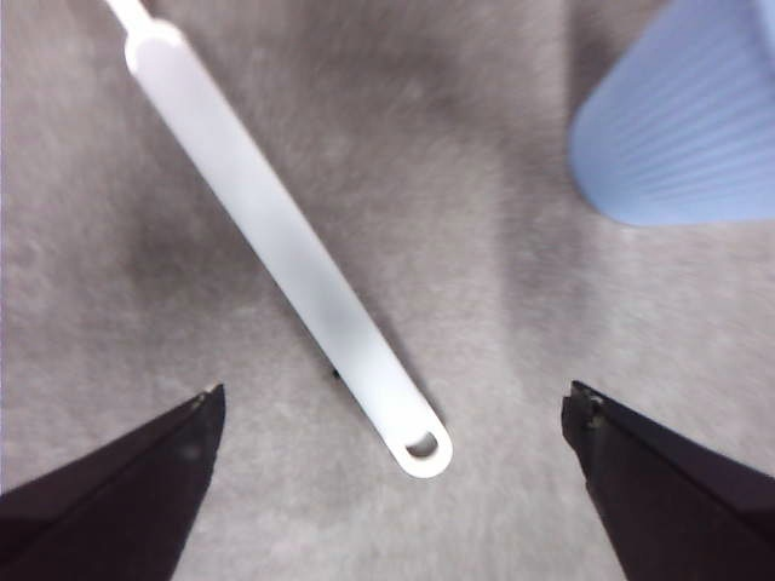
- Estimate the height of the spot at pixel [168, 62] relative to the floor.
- It's 2.5 centimeters up.
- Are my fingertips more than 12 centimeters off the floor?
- no
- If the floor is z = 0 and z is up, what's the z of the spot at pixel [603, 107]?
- Its height is 3.3 centimeters.
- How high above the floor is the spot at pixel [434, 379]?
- Its height is 0.0 centimeters.
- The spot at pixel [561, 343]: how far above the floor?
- Its height is 0.0 centimeters.
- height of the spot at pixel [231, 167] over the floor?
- It's 2.2 centimeters up.
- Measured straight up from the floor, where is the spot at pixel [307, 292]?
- It's 1.5 centimeters up.
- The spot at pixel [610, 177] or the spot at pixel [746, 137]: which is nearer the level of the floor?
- The spot at pixel [610, 177] is lower.
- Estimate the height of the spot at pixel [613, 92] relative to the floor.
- Its height is 3.9 centimeters.
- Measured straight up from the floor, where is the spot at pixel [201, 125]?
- Its height is 2.3 centimeters.
